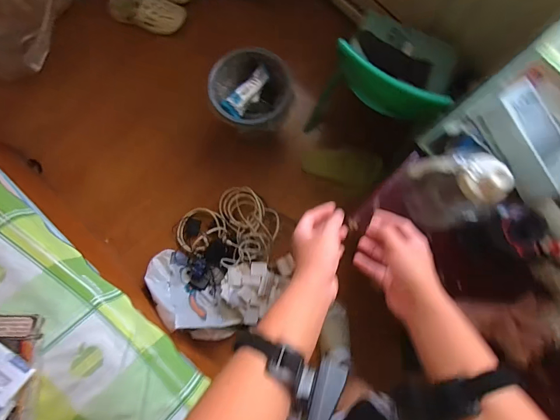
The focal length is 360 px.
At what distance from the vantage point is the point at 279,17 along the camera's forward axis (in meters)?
1.46

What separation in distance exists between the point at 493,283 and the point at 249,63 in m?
0.88

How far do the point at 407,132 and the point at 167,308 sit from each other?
2.847 ft

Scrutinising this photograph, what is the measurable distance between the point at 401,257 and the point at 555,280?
0.46 m

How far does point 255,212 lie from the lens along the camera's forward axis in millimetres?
1201

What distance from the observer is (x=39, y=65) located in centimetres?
121.5

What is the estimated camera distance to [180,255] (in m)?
1.18

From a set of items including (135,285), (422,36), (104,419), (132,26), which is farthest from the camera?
(132,26)

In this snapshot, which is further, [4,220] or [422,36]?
[422,36]

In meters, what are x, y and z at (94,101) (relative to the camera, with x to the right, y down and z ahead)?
(-0.597, -0.351, 1.172)

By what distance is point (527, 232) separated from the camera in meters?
0.58

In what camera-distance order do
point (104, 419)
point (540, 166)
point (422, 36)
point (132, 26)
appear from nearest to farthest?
1. point (540, 166)
2. point (104, 419)
3. point (422, 36)
4. point (132, 26)

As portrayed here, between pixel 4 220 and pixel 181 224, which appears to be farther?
pixel 181 224

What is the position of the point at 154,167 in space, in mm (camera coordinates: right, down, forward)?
(-430, -147, 1247)

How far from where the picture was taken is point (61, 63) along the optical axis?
47.85 inches

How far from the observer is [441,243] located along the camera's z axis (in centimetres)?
73.7

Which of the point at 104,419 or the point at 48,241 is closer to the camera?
the point at 104,419

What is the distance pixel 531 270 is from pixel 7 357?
3.457 ft

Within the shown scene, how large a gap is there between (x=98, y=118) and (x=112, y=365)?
0.76 m

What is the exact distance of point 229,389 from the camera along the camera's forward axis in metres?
0.32

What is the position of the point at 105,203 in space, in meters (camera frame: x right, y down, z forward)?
(-0.573, -0.020, 1.195)

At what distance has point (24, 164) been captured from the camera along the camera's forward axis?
47.68 inches

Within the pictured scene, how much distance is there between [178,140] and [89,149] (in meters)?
0.28
